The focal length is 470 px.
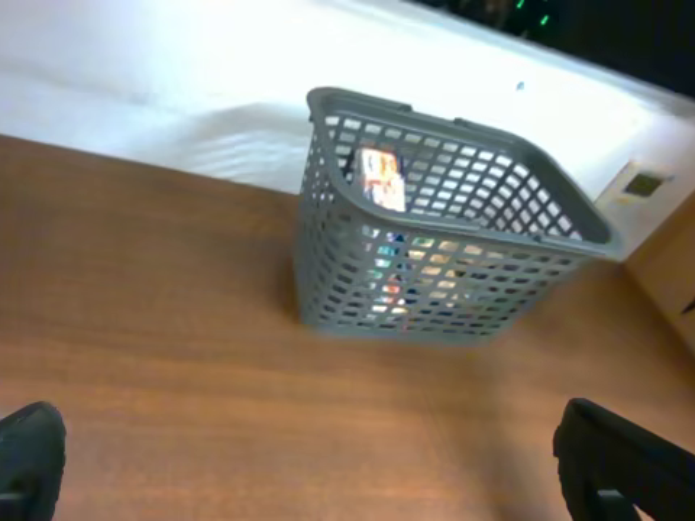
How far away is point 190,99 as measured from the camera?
0.794m

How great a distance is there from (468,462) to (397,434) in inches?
4.17

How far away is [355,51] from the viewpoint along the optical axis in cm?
78.4

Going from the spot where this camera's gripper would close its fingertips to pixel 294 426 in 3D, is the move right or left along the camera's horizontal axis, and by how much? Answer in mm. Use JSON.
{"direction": "left", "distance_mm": 63}

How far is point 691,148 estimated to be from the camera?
1022 millimetres

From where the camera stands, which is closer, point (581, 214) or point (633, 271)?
point (581, 214)

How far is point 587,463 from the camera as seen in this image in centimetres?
8.6

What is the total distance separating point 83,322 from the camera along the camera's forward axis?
591mm

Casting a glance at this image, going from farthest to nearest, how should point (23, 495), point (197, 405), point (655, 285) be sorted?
point (655, 285) → point (197, 405) → point (23, 495)

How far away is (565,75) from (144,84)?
2.439 feet

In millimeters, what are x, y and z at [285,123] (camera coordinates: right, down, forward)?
(-113, -249, 851)

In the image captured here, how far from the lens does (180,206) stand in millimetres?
813

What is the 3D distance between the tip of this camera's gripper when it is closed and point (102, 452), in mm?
502

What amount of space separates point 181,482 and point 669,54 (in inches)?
43.57

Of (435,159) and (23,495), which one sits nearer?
(23,495)

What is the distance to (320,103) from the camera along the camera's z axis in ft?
2.158

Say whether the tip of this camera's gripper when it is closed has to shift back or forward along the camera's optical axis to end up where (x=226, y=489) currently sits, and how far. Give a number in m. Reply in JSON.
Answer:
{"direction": "forward", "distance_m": 0.415}

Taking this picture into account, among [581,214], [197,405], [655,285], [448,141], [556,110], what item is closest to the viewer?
[197,405]

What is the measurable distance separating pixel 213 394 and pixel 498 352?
0.497m

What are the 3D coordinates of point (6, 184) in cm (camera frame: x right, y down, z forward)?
(-53.3, -11.9, 70.7)

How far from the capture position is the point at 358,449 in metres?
0.603

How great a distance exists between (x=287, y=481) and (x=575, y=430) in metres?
0.516

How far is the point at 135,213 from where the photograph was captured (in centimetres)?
76.0

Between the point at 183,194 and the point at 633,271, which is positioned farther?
the point at 633,271

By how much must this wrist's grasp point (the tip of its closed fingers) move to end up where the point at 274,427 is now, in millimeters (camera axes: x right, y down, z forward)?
(-87, 175, 488)

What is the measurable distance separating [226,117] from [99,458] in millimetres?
579

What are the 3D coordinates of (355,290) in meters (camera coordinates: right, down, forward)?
(0.010, 0.039, 0.621)
